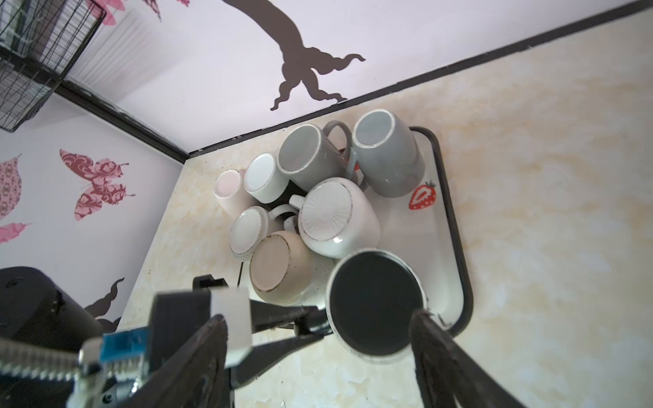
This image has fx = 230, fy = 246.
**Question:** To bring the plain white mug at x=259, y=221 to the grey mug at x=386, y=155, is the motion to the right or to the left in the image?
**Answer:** Right.

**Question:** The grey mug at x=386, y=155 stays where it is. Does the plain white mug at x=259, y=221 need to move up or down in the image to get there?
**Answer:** Up.

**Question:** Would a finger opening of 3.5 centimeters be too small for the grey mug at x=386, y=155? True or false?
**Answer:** True.

